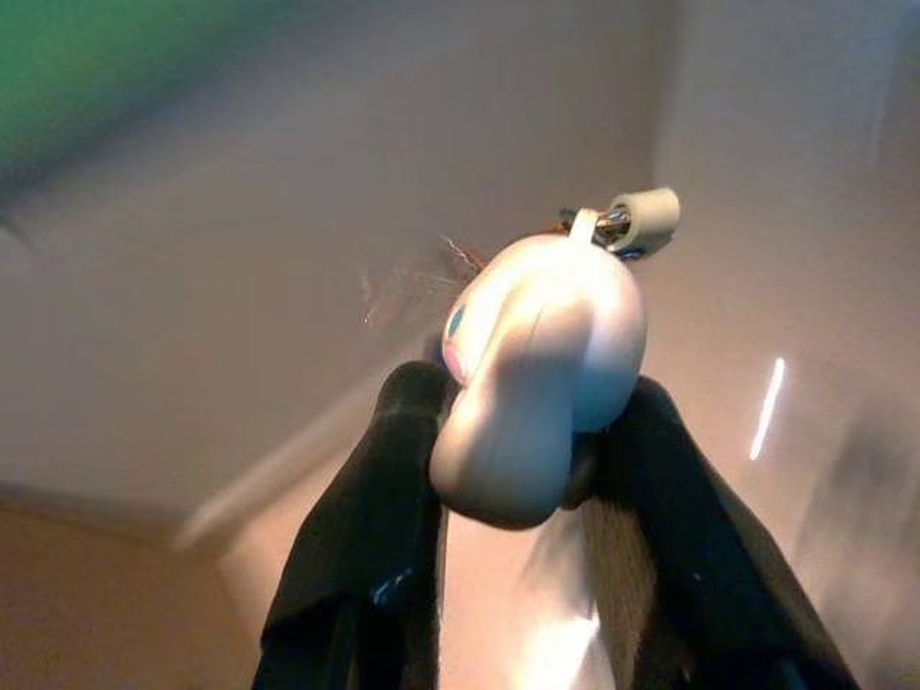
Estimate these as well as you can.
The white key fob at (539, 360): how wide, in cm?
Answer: Roughly 2.5 cm
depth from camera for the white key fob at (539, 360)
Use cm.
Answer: Roughly 6.9 cm
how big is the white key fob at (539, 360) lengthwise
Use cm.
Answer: Roughly 3.8 cm
